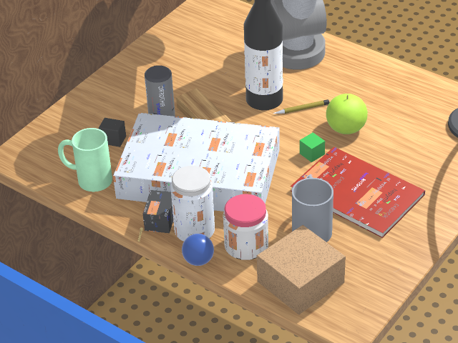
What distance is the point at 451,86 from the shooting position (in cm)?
248.1

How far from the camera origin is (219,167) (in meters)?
2.228

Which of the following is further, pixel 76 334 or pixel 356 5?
pixel 356 5

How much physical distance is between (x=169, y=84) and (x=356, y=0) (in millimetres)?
1774

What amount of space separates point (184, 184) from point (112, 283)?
1.026m

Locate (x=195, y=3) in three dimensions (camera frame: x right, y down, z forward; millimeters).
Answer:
(-76, -382, 2736)

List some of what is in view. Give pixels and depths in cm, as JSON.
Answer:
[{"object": "jar", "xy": [192, 202], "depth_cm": 209.2}]

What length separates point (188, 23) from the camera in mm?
2678

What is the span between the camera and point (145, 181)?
221.6 centimetres

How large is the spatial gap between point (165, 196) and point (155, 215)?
0.167 feet

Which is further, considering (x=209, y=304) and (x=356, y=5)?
(x=356, y=5)

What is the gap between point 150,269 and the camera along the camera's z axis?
3.098 meters

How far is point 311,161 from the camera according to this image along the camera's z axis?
91.29 inches

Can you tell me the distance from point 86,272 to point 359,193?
93.9cm

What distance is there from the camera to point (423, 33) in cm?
382.2

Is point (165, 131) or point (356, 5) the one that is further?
point (356, 5)

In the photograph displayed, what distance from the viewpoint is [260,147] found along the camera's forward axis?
226.6 cm

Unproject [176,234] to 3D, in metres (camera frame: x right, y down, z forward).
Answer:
(-0.095, 0.115, 2.172)
